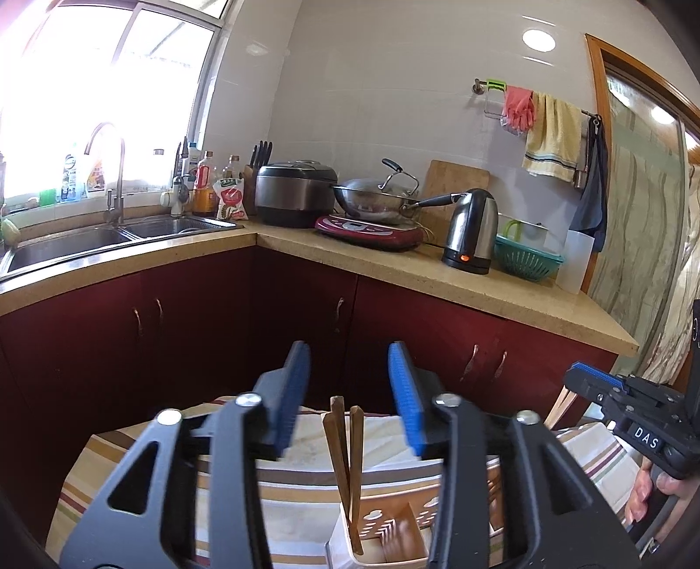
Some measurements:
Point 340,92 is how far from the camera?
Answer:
113.3cm
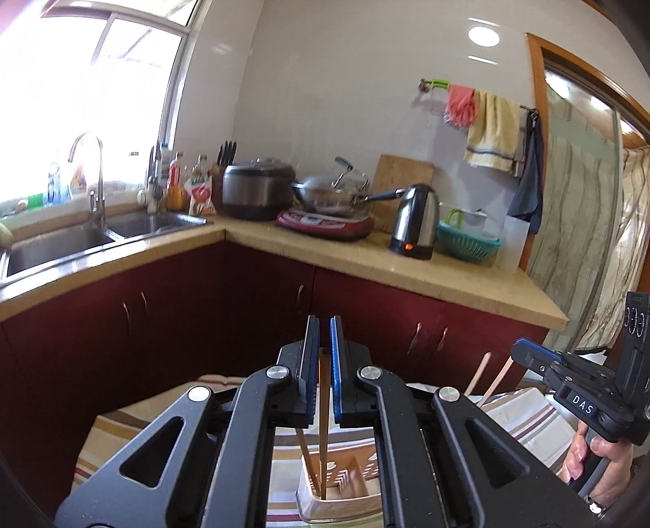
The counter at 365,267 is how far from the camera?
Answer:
64.5cm
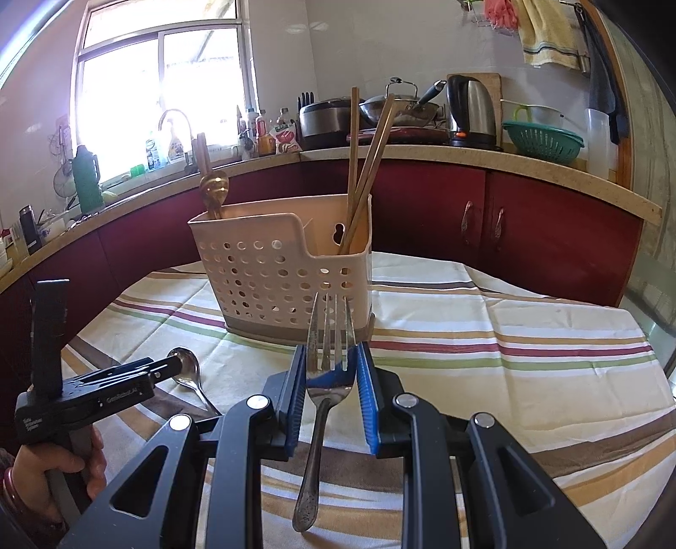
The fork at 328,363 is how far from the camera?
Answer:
11.4cm
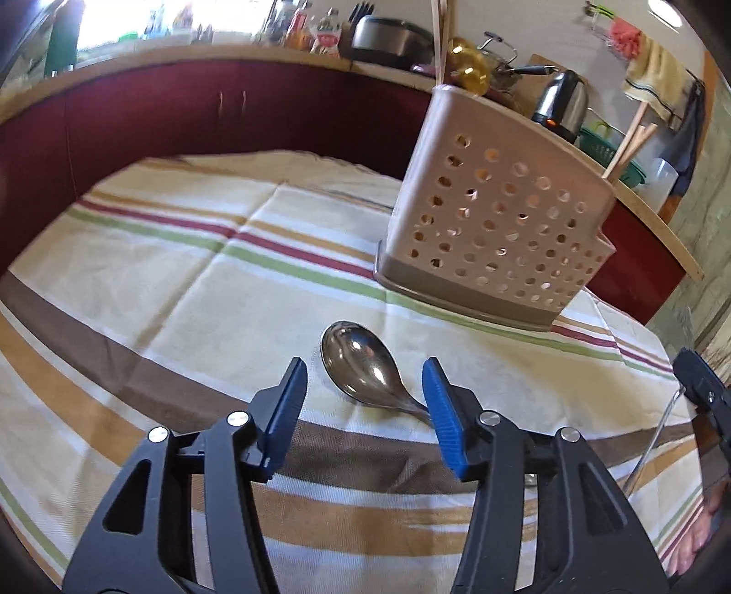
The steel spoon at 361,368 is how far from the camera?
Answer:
13.8cm
